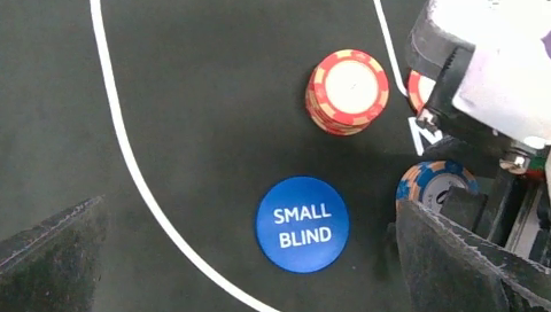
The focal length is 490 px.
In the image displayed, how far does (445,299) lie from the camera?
0.361 feet

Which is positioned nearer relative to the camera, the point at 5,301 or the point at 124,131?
the point at 5,301

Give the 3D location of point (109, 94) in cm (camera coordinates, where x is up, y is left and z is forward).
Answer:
(3.1, 8.4, 24.7)

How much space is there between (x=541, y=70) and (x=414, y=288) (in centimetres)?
6.8

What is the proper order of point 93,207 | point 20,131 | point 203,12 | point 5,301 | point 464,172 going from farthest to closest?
point 203,12 → point 20,131 → point 464,172 → point 93,207 → point 5,301

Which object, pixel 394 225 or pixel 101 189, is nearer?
pixel 101 189

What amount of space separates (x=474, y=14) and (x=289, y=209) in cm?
17.2

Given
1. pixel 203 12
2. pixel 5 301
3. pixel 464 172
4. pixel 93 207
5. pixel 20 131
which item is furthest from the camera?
pixel 203 12

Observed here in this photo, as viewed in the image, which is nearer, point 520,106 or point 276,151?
point 520,106

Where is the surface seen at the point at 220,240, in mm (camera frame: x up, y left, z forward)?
(-42, 27, 251)

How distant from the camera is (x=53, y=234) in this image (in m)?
0.112

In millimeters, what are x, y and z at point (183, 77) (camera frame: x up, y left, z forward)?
(41, 48, 255)

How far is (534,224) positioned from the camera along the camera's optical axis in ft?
0.481

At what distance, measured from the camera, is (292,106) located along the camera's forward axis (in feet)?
0.864

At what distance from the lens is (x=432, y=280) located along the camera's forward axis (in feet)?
0.390

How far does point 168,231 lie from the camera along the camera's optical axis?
24.6 centimetres

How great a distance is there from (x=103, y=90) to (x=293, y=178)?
4.18 inches

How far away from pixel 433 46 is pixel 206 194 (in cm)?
17.3

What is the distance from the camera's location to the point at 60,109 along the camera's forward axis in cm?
24.3

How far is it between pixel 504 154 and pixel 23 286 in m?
0.125

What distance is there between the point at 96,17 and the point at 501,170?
0.666 ft

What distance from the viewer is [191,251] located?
24.7 cm

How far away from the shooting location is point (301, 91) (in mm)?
265
